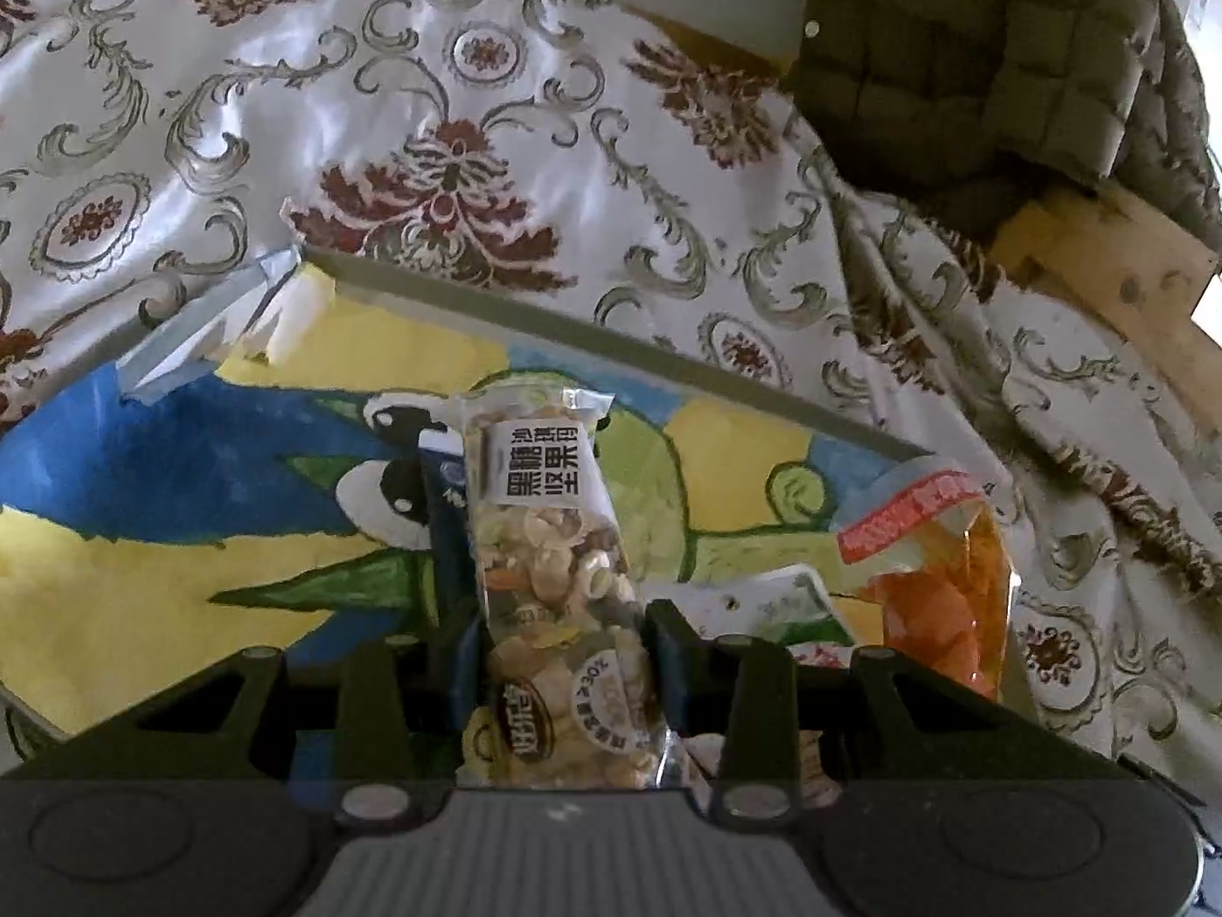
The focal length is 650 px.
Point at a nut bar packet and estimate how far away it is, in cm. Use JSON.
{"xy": [576, 712], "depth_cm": 12.1}
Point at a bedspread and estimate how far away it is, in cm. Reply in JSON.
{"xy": [95, 135], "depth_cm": 27.2}
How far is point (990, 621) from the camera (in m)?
0.17
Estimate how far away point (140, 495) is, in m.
0.19
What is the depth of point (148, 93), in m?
0.29
